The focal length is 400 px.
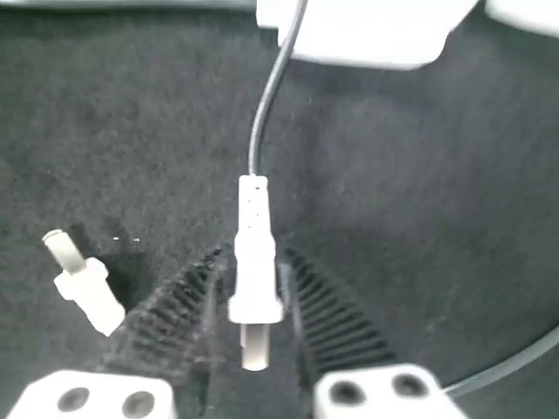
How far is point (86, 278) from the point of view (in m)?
0.137

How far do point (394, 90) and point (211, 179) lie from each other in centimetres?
7.1

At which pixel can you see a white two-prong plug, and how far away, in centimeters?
(256, 278), 11.1 centimeters

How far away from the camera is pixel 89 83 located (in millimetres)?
133

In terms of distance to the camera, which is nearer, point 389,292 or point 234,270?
point 234,270

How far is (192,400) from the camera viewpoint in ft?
0.262

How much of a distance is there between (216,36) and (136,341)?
0.097 metres

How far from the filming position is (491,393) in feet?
0.532

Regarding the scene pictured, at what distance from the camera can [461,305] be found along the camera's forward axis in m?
0.154

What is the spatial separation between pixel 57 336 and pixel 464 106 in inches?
6.69

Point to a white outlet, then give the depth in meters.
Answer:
[367, 30], 0.120 meters

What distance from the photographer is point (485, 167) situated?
14.4 cm

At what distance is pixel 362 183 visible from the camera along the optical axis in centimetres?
14.3

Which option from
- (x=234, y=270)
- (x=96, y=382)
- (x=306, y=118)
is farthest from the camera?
(x=306, y=118)

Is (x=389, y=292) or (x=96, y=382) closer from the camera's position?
(x=96, y=382)

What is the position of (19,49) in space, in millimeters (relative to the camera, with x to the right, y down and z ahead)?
(-83, -50, 130)

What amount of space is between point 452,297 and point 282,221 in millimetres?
72

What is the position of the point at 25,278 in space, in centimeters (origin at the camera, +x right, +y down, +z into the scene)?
(-9.0, 2.7, 14.4)

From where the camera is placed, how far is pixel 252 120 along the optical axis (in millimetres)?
137
